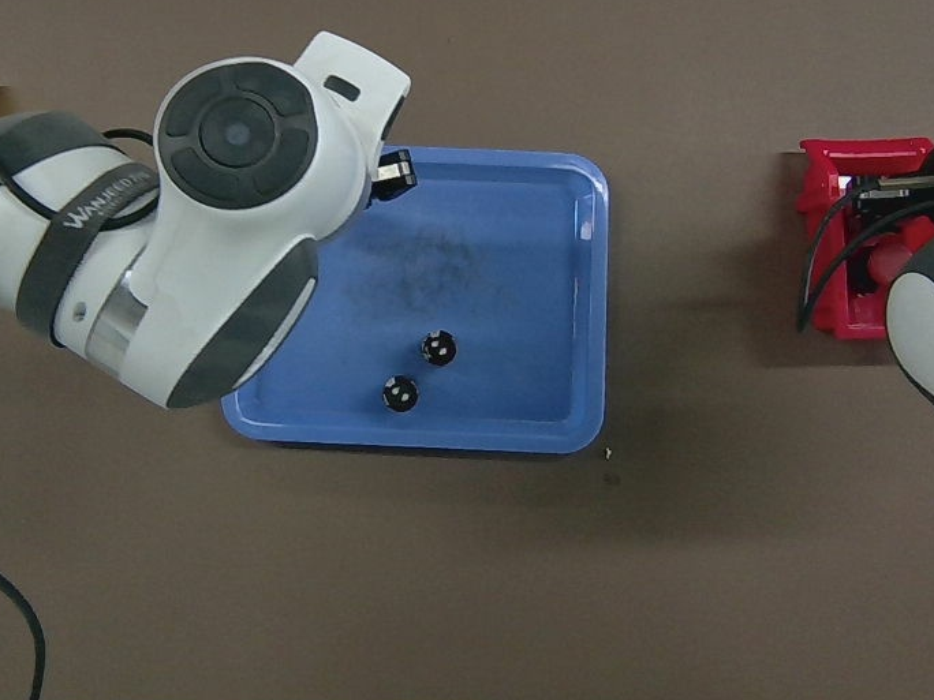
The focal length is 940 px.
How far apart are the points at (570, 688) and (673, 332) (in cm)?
32.4
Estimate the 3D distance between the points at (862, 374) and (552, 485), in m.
0.297
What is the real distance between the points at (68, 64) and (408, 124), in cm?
32.3
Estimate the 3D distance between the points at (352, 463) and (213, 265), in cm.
46.1
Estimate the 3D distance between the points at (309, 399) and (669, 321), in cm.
33.3
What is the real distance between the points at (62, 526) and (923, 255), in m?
0.720
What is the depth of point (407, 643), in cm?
81.7
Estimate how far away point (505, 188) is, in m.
0.860
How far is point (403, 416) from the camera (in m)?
0.809
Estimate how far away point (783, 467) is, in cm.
83.8
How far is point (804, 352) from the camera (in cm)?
84.5
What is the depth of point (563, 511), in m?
0.835
